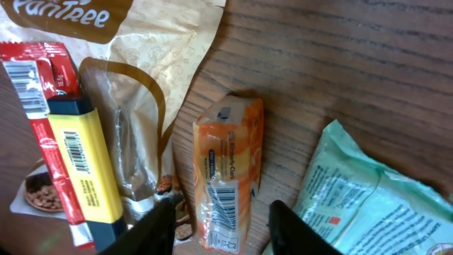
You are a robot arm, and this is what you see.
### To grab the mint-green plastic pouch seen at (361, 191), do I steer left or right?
Right

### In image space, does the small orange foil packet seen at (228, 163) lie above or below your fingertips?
Above

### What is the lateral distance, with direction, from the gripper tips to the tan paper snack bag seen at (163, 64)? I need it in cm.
Left: 3.4 centimetres

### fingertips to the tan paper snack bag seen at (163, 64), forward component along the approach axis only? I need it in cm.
5.7 centimetres

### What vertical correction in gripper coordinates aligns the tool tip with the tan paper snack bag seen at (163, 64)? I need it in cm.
Up: 5.0 centimetres

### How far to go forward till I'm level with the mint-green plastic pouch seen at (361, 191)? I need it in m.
0.017 metres

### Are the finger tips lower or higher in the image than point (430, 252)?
Higher

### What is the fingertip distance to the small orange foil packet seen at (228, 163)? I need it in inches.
0.8 inches

